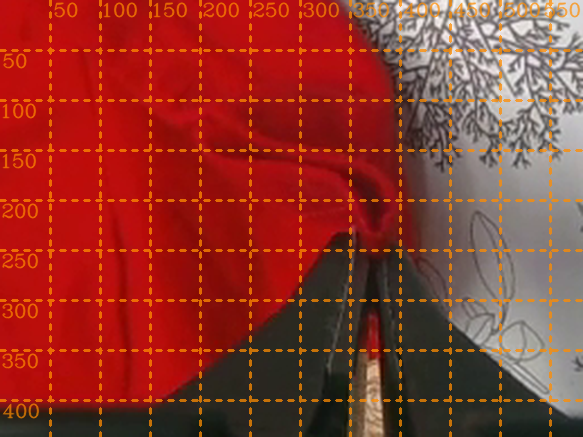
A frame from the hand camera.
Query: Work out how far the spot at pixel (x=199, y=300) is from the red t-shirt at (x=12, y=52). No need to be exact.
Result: 9 centimetres
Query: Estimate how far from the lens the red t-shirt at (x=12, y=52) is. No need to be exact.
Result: 26 centimetres
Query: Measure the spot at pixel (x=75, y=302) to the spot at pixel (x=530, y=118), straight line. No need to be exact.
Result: 14 centimetres
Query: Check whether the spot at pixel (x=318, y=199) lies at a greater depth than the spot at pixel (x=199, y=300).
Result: no
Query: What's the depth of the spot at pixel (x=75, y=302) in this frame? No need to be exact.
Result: 26 centimetres
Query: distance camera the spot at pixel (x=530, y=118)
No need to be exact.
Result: 17 centimetres
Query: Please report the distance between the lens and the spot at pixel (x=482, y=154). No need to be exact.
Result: 18 centimetres
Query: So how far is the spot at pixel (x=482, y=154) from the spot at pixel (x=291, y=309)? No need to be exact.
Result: 9 centimetres
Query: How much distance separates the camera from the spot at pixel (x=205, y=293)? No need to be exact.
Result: 22 centimetres
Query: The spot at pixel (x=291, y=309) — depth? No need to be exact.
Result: 11 centimetres
